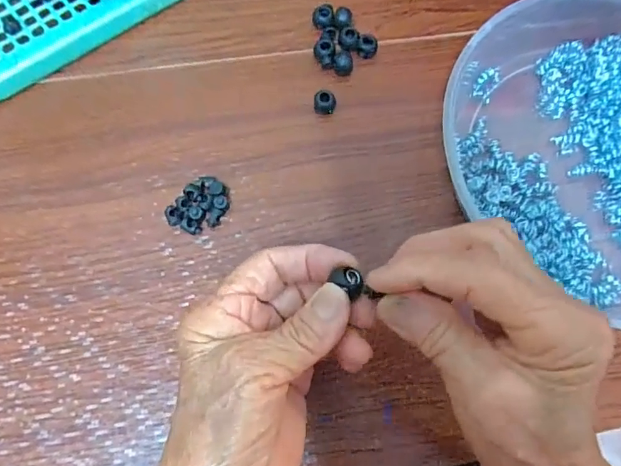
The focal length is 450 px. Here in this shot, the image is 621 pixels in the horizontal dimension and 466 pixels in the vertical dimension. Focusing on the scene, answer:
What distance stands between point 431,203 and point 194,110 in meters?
0.180

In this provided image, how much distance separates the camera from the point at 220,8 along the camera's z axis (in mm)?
346

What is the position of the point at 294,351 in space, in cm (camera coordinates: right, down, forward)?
(-0.7, 4.9, 18.8)

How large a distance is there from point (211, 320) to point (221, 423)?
4.3 centimetres

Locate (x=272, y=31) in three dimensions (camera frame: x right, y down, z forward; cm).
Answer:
(-2.9, -15.3, 34.4)

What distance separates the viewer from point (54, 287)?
279 millimetres

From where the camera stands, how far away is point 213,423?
0.174 meters

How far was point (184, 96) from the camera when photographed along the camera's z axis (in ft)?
1.079

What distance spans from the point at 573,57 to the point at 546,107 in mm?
45

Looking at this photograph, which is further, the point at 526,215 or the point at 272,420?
the point at 526,215

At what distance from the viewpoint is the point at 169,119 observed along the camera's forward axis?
325 millimetres

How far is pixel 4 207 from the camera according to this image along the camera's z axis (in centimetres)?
29.5

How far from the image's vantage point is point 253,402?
0.177m

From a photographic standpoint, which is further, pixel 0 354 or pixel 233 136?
pixel 233 136

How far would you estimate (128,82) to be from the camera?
1.072 ft

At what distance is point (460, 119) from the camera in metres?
0.317

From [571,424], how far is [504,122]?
22.4 centimetres

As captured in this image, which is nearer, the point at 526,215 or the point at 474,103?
the point at 526,215

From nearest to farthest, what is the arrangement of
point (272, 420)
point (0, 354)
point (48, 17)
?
point (272, 420) → point (0, 354) → point (48, 17)

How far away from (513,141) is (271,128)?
0.170m

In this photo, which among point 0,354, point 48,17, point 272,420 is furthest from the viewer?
point 48,17

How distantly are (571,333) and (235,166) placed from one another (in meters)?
0.229

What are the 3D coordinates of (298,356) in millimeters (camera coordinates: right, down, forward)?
(-5, 51, 189)
